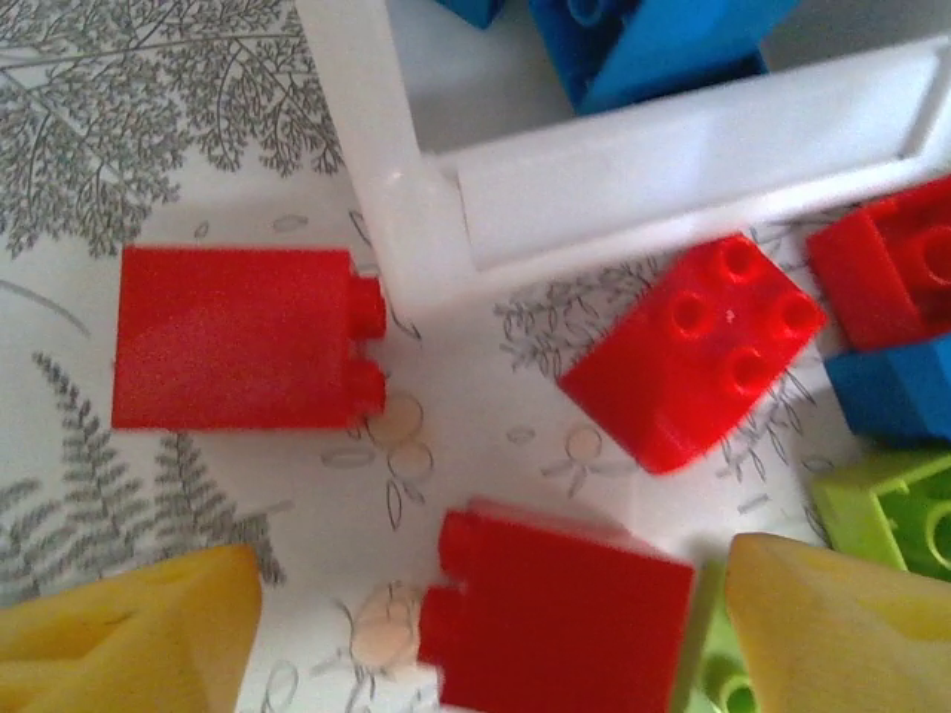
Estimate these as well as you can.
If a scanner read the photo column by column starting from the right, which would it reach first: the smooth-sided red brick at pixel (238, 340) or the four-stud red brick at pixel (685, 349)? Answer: the four-stud red brick
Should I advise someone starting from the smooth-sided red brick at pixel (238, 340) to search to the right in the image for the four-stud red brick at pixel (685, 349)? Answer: yes
